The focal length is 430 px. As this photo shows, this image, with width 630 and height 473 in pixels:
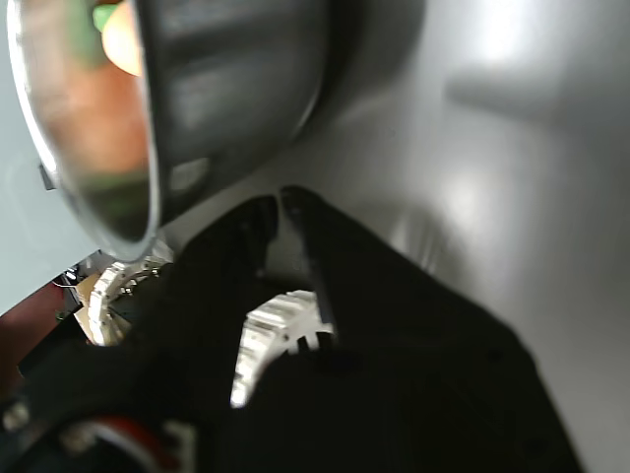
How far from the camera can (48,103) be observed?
0.762ft

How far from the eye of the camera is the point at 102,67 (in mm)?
248

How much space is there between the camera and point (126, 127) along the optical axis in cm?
26.0

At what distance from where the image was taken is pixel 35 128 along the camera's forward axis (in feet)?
0.758

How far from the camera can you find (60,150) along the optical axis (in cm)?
23.8

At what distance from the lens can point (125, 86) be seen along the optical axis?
259mm

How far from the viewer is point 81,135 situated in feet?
0.805

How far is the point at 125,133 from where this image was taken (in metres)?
0.259

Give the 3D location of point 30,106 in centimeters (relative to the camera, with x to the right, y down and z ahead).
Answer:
(-18.8, -9.1, 22.6)

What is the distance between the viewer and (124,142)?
0.257 metres
